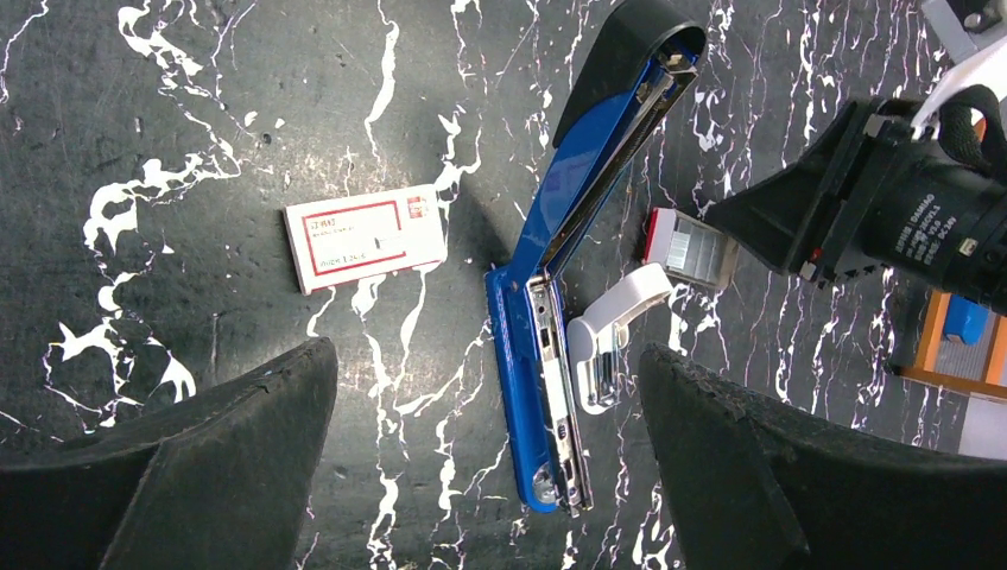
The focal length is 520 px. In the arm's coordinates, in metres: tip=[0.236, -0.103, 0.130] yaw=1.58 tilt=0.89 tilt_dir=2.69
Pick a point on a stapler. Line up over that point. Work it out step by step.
Stapler: pixel (638, 74)
Going straight down, the gripper lands at: (371, 303)
Gap right in the image: about 0.054 m
Gap up in the image: about 0.085 m
Image right, in the arm's axes = (cos(yaw), sin(yaw)) = (cos(1.58), sin(1.58)) = (-0.009, 1.000)
Image up, in the arm's axes = (-sin(yaw), cos(yaw)) = (-1.000, -0.009)
Move = gap right * image right + gap up * image up = 0.054 * (-0.009, 1.000) + 0.085 * (-1.000, -0.009) = (-0.085, 0.053) m
Target = tip + move = (0.236, -0.103) + (-0.085, 0.053) = (0.151, -0.050) m
Length of the move = sqrt((-0.085)^2 + 0.053^2) = 0.100 m
Lined up already (within 0.02 m)? 0.100 >= 0.02, so no
